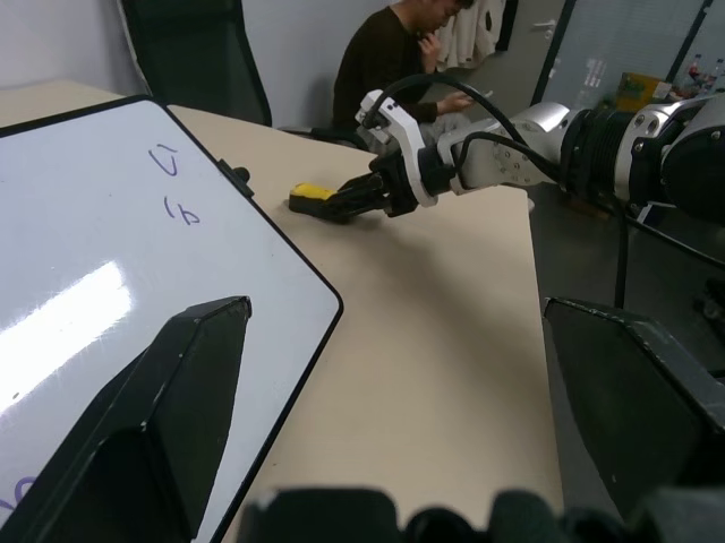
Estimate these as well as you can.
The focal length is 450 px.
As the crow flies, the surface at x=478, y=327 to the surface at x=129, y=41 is 35.7 in.
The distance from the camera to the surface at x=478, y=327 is 13.6 in.
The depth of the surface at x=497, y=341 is 13.2 in.
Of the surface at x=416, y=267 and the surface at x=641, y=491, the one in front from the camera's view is the surface at x=641, y=491.
